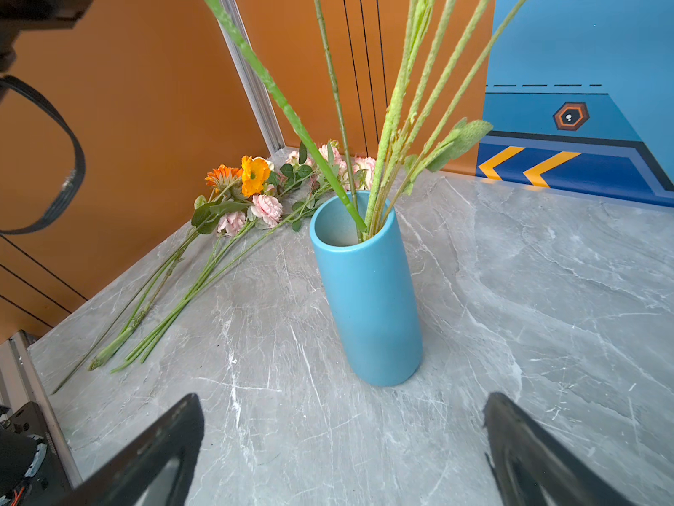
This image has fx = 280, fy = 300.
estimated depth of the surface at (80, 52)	53.2 centimetres
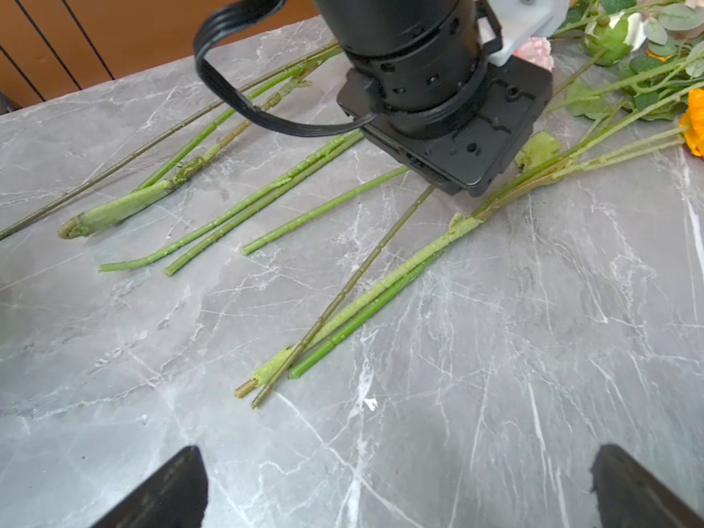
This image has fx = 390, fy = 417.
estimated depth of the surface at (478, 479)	19.9 centimetres
